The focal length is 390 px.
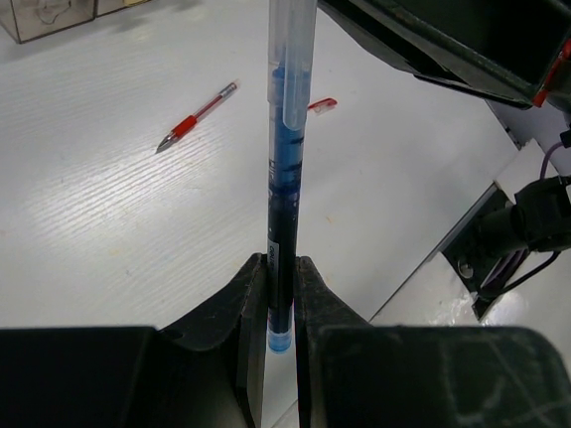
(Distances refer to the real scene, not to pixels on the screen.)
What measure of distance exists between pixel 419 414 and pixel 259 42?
0.521 meters

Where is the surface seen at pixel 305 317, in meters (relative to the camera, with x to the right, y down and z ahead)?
(0.004, 0.023, 0.085)

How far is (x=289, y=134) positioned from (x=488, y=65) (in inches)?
2.27

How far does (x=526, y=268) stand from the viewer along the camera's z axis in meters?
0.600

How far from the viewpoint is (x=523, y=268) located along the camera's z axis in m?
0.598

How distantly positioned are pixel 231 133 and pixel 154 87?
0.091 metres

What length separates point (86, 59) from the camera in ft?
1.258

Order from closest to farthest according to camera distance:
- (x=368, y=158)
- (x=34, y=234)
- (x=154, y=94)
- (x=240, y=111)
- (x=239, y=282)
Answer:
(x=239, y=282) < (x=34, y=234) < (x=154, y=94) < (x=240, y=111) < (x=368, y=158)

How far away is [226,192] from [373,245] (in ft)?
0.633

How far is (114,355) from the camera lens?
33mm

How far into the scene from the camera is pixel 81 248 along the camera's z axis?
0.329m

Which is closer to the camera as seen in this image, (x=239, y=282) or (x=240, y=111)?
(x=239, y=282)

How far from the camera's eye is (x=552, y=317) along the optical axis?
1.965 feet

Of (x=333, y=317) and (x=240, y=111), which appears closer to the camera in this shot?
(x=333, y=317)

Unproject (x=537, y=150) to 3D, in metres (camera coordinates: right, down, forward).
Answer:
(0.482, -0.122, 0.724)

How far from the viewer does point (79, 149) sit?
354mm

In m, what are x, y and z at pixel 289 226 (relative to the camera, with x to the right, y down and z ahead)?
(0.001, 0.004, 0.119)

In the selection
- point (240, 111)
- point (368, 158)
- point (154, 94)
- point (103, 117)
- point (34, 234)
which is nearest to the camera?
point (34, 234)

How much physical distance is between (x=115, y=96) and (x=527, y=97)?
37.1cm

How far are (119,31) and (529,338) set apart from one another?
46.8 centimetres

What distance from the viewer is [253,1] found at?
20.12 inches

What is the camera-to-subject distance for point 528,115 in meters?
0.716

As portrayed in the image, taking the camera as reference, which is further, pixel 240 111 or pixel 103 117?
pixel 240 111
